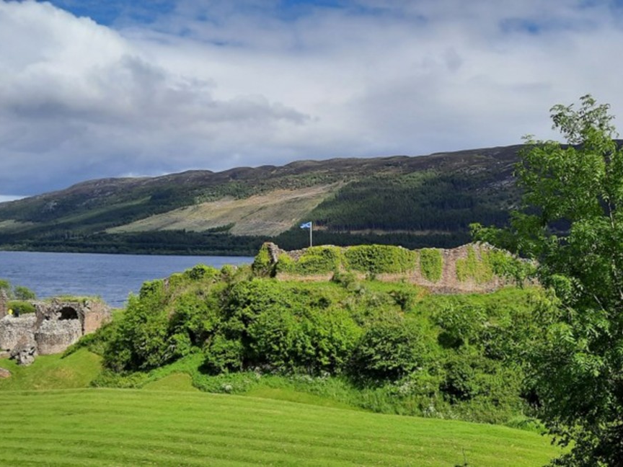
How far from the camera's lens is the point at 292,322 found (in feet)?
122

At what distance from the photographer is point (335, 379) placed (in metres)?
34.5

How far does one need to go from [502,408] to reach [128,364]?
74.2ft

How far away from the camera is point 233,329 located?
124 feet

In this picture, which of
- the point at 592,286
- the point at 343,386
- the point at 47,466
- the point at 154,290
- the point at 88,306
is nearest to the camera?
the point at 592,286

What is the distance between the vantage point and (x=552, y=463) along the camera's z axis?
49.0 feet

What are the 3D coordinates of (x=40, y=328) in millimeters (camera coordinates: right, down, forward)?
(-21829, 7629, 52568)

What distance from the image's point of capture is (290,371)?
35794 millimetres

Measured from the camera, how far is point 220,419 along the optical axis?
2578 cm

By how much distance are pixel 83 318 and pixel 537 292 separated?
132 feet

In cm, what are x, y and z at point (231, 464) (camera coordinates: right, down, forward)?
(-247, 714, 2034)

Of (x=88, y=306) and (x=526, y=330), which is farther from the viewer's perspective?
(x=88, y=306)

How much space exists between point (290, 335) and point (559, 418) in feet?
74.9

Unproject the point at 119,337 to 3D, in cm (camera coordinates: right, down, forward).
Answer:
(-1223, 664, 4173)

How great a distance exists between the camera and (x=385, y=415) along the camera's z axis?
94.5ft

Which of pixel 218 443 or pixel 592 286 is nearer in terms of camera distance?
pixel 592 286

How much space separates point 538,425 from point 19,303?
240 ft

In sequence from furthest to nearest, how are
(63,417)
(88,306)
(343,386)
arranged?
1. (88,306)
2. (343,386)
3. (63,417)

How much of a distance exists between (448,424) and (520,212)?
44.5ft

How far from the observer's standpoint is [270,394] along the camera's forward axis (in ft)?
112

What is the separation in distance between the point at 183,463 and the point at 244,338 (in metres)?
17.4

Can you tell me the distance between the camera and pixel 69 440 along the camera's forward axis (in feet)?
75.6

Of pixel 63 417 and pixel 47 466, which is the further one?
pixel 63 417
